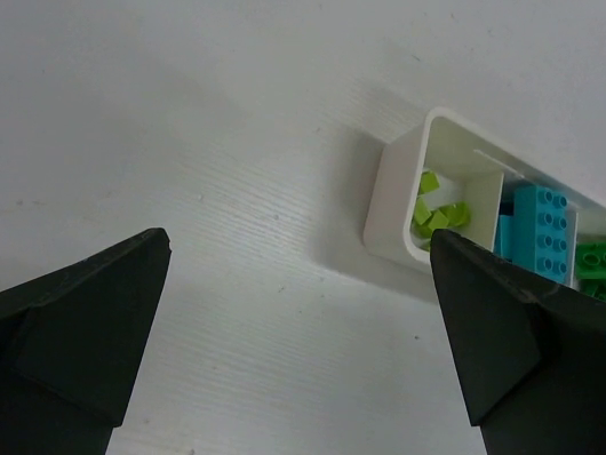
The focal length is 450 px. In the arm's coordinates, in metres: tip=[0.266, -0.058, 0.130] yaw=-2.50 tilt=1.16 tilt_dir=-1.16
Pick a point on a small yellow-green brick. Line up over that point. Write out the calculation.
Small yellow-green brick: at (430, 188)
Spot straight below the gripper: (213, 260)
Error right in the image ≈ 0.148 m
Error up in the image ≈ 0.052 m
Image right, in the arm's axes = (cos(yaw), sin(yaw)) = (cos(-2.50), sin(-2.50)) = (-0.801, -0.598)
Image up, in the arm's axes = (-sin(yaw), cos(yaw)) = (0.598, -0.801)
Move = error right × image right + error up × image up = 0.148 × (-0.801, -0.598) + 0.052 × (0.598, -0.801) = (-0.087, -0.130) m
Goal = tip + move = (0.266, -0.058) + (-0.087, -0.130) = (0.179, -0.188) m
Distance to move = √((-0.087)² + (-0.130)²) = 0.156 m
Lined up to begin with (within 0.02 m)? 0.156 ≥ 0.02, so no
